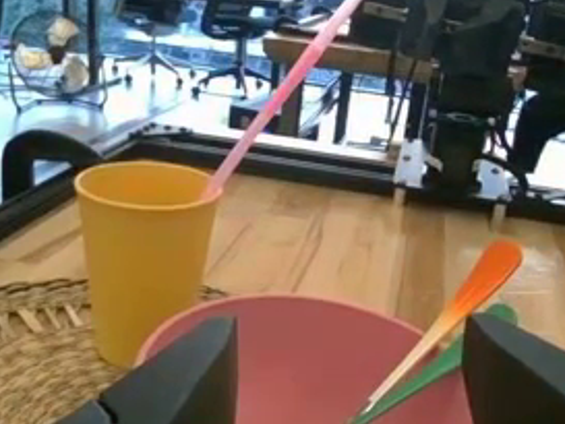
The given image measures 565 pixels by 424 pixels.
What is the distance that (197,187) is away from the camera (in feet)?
1.334

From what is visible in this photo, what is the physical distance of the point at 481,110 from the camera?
69.6 cm

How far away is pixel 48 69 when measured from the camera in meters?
4.356

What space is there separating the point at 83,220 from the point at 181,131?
50.5cm

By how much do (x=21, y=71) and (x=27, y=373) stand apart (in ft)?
14.318

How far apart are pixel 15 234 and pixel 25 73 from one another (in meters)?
4.155

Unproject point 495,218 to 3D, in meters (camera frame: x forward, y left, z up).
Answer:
(0.700, -0.224, -0.007)

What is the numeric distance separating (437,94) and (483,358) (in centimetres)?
62.0

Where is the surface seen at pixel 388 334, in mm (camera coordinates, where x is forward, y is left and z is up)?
(326, -52, -60)

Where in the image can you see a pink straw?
(299,67)

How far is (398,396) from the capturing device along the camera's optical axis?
292 millimetres

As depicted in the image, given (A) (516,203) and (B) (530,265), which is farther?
(A) (516,203)

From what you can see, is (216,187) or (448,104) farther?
(448,104)

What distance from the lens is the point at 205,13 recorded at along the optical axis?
4.300 m

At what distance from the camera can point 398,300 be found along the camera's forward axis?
0.515 meters

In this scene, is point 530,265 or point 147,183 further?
point 530,265

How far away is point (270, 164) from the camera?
0.780m

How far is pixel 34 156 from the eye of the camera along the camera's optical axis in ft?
2.262
